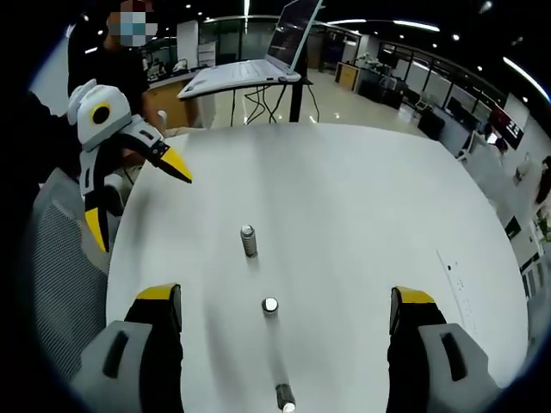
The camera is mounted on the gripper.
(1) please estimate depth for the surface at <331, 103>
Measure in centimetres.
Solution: Somewhere near 286.8 centimetres.
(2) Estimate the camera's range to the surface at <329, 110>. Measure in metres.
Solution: 2.602 metres, roughly.
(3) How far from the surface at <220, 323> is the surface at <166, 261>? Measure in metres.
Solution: Straight line: 0.114 metres.
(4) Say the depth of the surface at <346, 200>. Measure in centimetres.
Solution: 30.4 centimetres from the camera.
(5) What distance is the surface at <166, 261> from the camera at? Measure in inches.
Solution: 8.3 inches.
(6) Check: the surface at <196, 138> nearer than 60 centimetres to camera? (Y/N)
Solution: Y
